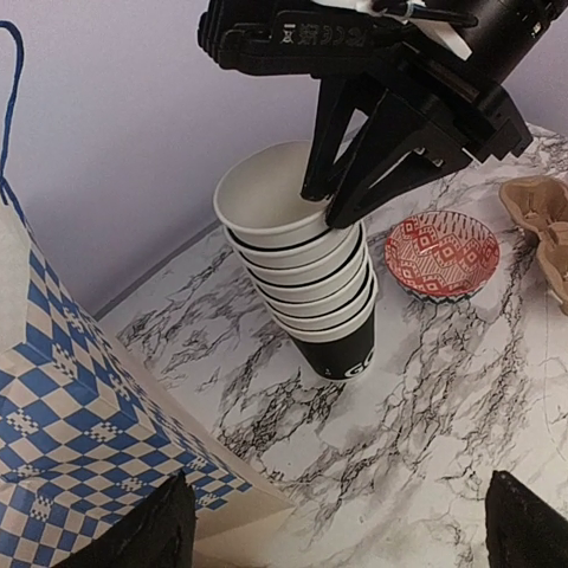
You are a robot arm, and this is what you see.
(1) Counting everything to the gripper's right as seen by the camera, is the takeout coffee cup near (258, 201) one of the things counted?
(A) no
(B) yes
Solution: (A)
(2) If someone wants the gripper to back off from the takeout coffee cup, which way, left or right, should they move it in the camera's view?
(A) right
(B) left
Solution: (A)
